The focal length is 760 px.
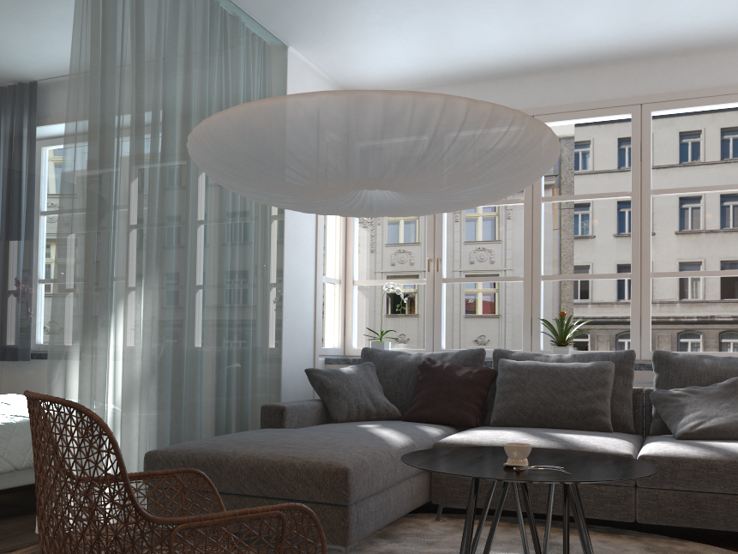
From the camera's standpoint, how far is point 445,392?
441 cm

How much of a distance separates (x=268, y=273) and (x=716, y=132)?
188ft

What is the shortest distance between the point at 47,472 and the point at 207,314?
2222 millimetres

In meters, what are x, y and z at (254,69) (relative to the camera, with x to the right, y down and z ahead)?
(-0.67, -1.22, 4.54)

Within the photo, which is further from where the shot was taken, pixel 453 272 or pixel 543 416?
pixel 453 272

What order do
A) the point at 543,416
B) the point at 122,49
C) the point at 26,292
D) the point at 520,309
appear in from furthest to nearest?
the point at 520,309 → the point at 543,416 → the point at 122,49 → the point at 26,292

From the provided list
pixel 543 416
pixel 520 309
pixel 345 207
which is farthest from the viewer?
pixel 520 309

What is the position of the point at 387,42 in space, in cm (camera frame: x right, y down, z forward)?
(12, -146, 487)

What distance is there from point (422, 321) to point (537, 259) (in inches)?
2355

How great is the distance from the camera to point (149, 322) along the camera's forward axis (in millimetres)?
3555

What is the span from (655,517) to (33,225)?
2.88 meters

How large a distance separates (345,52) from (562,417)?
2686mm

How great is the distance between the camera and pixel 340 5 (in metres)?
4.38

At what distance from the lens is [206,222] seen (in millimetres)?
4020

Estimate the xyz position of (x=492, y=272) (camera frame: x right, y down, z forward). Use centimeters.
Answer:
(1009, -35, 6231)

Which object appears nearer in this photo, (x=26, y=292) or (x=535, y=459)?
(x=535, y=459)

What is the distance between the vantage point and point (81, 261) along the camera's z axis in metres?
3.16

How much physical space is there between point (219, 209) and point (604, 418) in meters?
2.36

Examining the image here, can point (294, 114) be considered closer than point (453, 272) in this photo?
Yes

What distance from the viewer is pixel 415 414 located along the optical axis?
4.40 m

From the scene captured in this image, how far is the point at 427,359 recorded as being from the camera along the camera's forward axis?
183 inches

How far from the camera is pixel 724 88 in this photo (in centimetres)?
481

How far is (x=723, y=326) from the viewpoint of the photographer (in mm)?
53517
